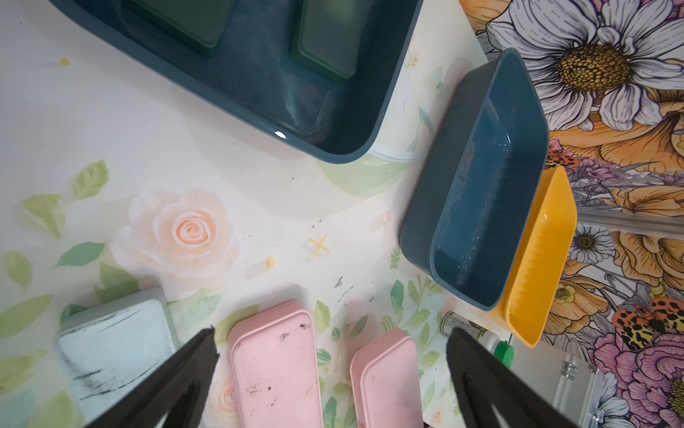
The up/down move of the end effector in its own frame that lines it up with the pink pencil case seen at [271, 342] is 13.3 centimeters down.
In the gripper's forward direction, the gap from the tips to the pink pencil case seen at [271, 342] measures 9.4 centimeters.
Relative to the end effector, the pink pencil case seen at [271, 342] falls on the left.
